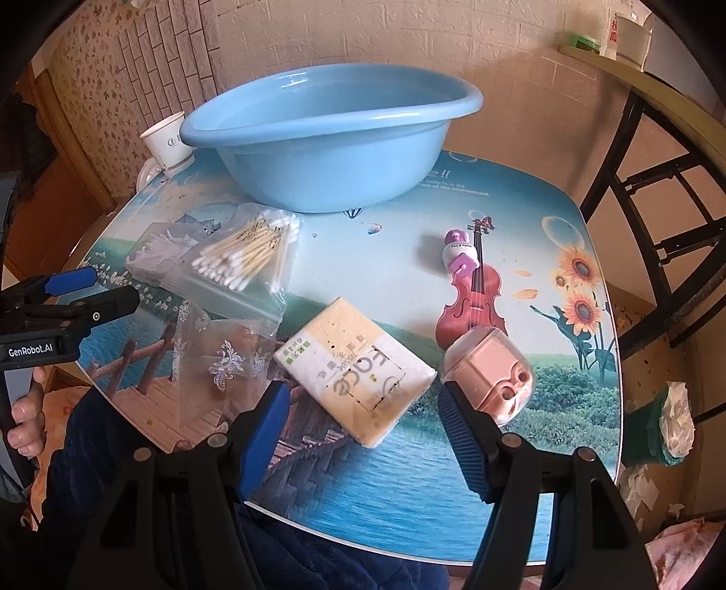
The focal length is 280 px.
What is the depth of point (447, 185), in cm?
23.4
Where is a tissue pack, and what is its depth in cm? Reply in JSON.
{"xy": [354, 367], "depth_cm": 12.2}
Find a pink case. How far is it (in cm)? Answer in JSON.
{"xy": [495, 372], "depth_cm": 11.4}
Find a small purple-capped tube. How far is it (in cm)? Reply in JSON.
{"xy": [461, 256], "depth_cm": 15.9}
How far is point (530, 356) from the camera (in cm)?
14.4
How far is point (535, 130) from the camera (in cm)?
46.9
